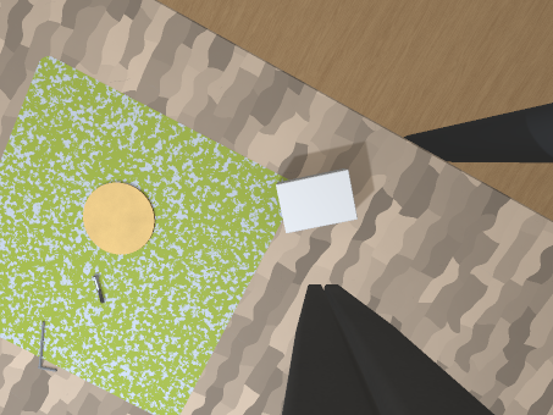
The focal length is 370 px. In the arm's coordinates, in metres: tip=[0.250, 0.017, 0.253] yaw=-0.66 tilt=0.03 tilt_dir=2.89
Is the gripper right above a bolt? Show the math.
Bolt: at (98, 288)
Going straight down, the gripper lands at: (305, 209)
Offset right in the picture ≈ -0.263 m
Offset up in the picture ≈ -0.104 m
Picture right, in the arm's axes = (cos(yaw), sin(yaw)) = (cos(-0.66), sin(-0.66)) = (0.790, -0.613)
Picture up, in the arm's axes = (-sin(yaw), cos(yaw)) = (0.613, 0.790)
Move = offset right × picture right + offset up × picture up = -0.263 × (0.790, -0.613) + (-0.104) × (0.613, 0.790) = (-0.272, 0.079) m
Goal = tip + move = (0.250, 0.017) + (-0.272, 0.079) = (-0.022, 0.096) m
Length of the move = √((-0.272)² + 0.079²) = 0.283 m
Lined up (within 0.02 m)? 0.283 ≥ 0.02, so no
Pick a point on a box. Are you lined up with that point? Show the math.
Box: at (316, 200)
Going straight down, the gripper lands at: (305, 209)
Offset right in the picture ≈ 0.013 m
Offset up in the picture ≈ 0.010 m
Picture right, in the arm's axes = (cos(yaw), sin(yaw)) = (cos(-0.66), sin(-0.66)) = (0.790, -0.613)
Picture up, in the arm's axes = (-sin(yaw), cos(yaw)) = (0.613, 0.790)
Move = offset right × picture right + offset up × picture up = 0.013 × (0.790, -0.613) + 0.010 × (0.613, 0.790) = (0.016, 0.000) m
Goal = tip + move = (0.250, 0.017) + (0.016, 0.000) = (0.266, 0.017) m
Length of the move = √(0.016² + 0.000²) = 0.016 m
Lined up (within 0.02 m)? 0.016 < 0.02, so yes
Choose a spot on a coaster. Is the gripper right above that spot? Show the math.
Coaster: at (119, 217)
Going straight down, the gripper lands at: (305, 209)
Offset right in the picture ≈ -0.229 m
Offset up in the picture ≈ -0.013 m
Picture right, in the arm's axes = (cos(yaw), sin(yaw)) = (cos(-0.66), sin(-0.66)) = (0.790, -0.613)
Picture up, in the arm's axes = (-sin(yaw), cos(yaw)) = (0.613, 0.790)
Move = offset right × picture right + offset up × picture up = -0.229 × (0.790, -0.613) + (-0.013) × (0.613, 0.790) = (-0.189, 0.130) m
Goal = tip + move = (0.250, 0.017) + (-0.189, 0.130) = (0.061, 0.147) m
Length of the move = √((-0.189)² + 0.130²) = 0.229 m
Lined up (within 0.02 m)? 0.229 ≥ 0.02, so no
